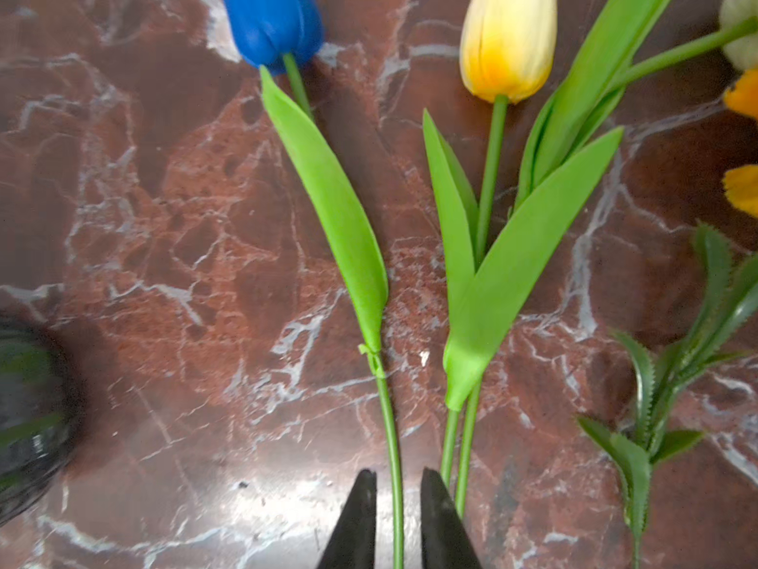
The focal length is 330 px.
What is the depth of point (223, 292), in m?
0.162
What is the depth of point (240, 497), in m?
0.168
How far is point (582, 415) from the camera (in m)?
0.147
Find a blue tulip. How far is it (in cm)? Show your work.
Pixel: (274, 27)
Endpoints: (233, 36), (323, 36)
Apparent span = 323 - 233 = 90 px
Physical span ≈ 3.4 cm
Distance from the camera = focal length × physical span / apparent span = 330 × 3.4 / 90 = 12.5 cm
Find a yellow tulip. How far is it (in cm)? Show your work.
Pixel: (509, 29)
Endpoints: (460, 51), (553, 51)
Apparent span = 553 - 460 = 93 px
Physical span ≈ 3.3 cm
Distance from the camera = focal length × physical span / apparent span = 330 × 3.3 / 93 = 11.7 cm
